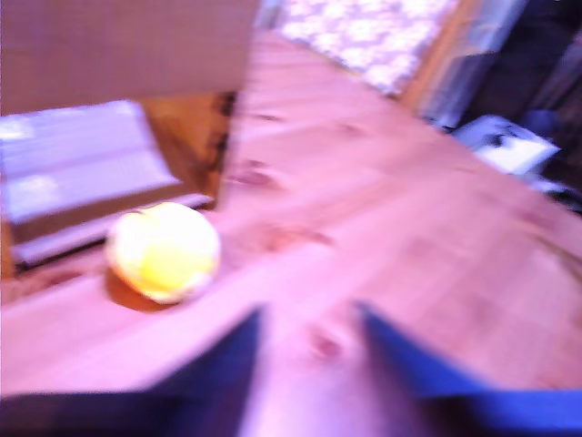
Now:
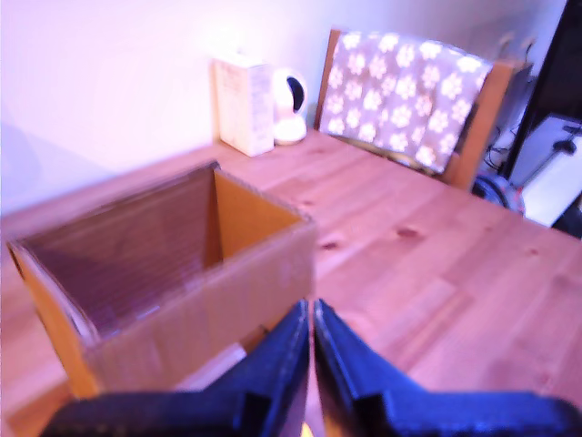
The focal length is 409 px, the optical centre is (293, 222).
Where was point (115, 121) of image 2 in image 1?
out of view
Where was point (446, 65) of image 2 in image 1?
out of view
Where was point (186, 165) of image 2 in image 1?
hidden
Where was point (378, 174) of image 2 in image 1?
[326, 79]
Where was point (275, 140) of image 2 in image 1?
hidden
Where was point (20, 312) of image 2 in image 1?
out of view
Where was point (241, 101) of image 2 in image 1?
out of view
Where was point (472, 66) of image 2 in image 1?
out of view
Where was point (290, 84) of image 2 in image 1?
out of view
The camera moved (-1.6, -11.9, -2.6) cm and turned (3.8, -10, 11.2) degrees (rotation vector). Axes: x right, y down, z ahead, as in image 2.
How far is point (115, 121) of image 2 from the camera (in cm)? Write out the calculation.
In image 1: out of view, so can't triangulate
Depth ~ 60.6 cm
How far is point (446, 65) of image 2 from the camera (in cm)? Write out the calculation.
In image 1: out of view, so can't triangulate
Depth ~ 63.5 cm
